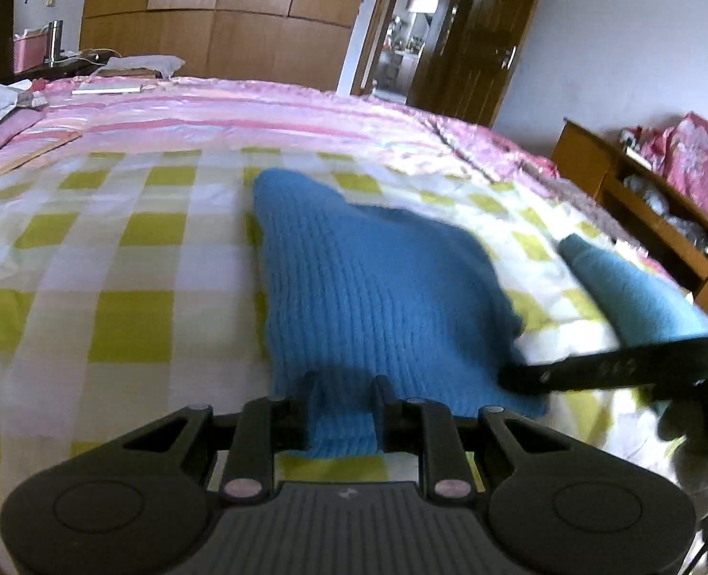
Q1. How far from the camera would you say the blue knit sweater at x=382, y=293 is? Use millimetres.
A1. 198

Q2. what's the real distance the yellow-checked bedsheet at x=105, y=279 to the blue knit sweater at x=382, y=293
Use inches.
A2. 7.9

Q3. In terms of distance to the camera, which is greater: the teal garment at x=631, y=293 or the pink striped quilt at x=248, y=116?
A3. pink striped quilt

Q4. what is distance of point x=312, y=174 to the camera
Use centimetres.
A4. 42.6

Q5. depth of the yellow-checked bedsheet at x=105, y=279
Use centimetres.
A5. 21.6

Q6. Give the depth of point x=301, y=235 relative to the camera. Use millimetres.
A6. 229

